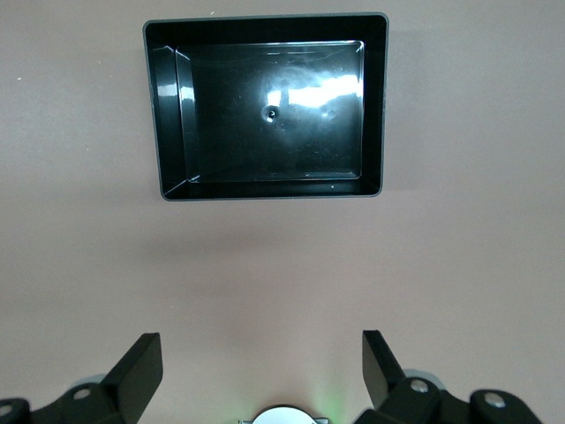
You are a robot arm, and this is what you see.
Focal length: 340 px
Quick sanity check: the spot at <37, 53> more than 30 centimetres out from the camera? Answer yes or no. Yes
The spot at <242, 121> — depth? (Unit: centimeters) 57.2 centimetres
What distance is the spot at <433, 217> from the camera at? (Unit: centimeters) 59.9 centimetres
whats closer to the camera the spot at <522, 303> or the spot at <417, 74> The spot at <417, 74>
Estimate depth: the spot at <187, 259>. (Unit: centimeters) 63.4 centimetres
Is the spot at <214, 147> less than 100 centimetres away from where the picture was taken? Answer yes or no. Yes
Quick check: how far is the spot at <214, 147> from the spot at <522, 303>? (Unit: centimeters) 63.4 centimetres
